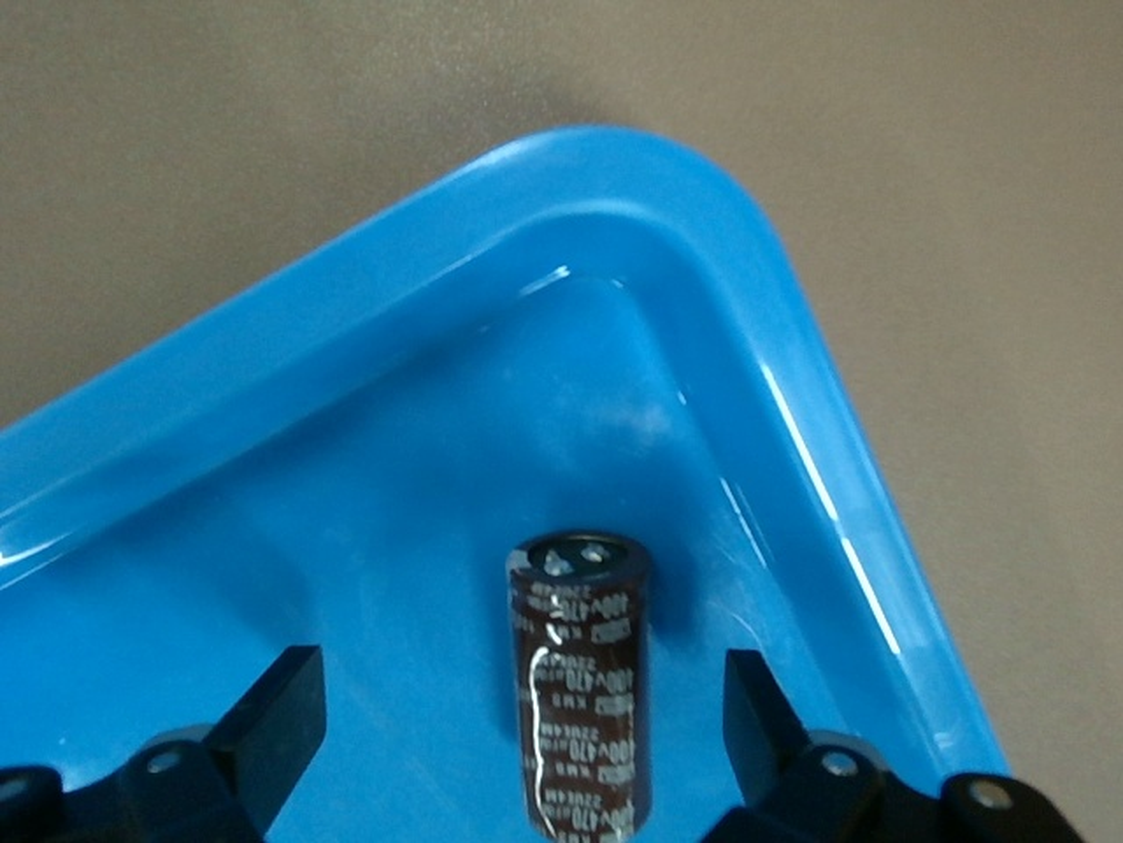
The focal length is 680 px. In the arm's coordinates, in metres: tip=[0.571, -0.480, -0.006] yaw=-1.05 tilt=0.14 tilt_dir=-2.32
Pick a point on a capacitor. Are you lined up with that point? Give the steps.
Capacitor: pixel (579, 583)
Where the gripper would land: (524, 686)
Error right in the picture: about 0.012 m
Error up in the picture: about 0.039 m
Picture right, in the arm's axes = (cos(yaw), sin(yaw)) = (cos(-1.05), sin(-1.05)) = (0.498, -0.867)
Picture up, in the arm's axes = (-sin(yaw), cos(yaw)) = (0.867, 0.498)
Move = error right * picture right + error up * picture up = 0.012 * (0.498, -0.867) + 0.039 * (0.867, 0.498) = (0.040, 0.009) m
Target = tip + move = (0.571, -0.480) + (0.040, 0.009) = (0.611, -0.471) m
Distance to move = sqrt(0.040^2 + 0.009^2) = 0.041 m
Lined up (within 0.02 m)? 0.041 >= 0.02, so no
